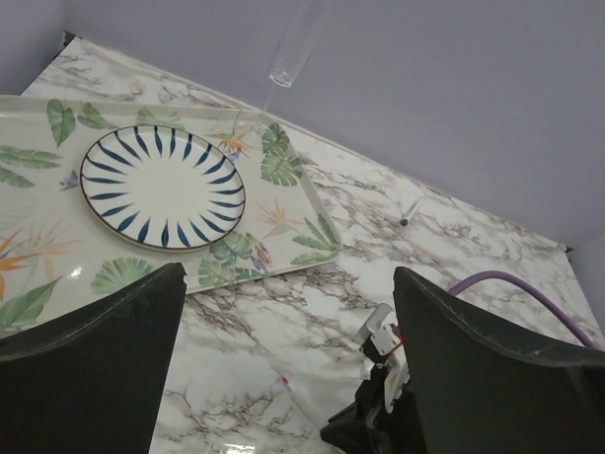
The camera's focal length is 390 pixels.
> Distance of the striped plate at (x=162, y=186) from the lens, in centimeters?
I'd estimate 50.1 cm.
> Distance of the tray at (x=281, y=220) from the lens, in centimeters?
I'd estimate 57.1 cm.
> Distance of point (x=123, y=161) from the lens, in centimeters?
I'd estimate 49.4 cm.
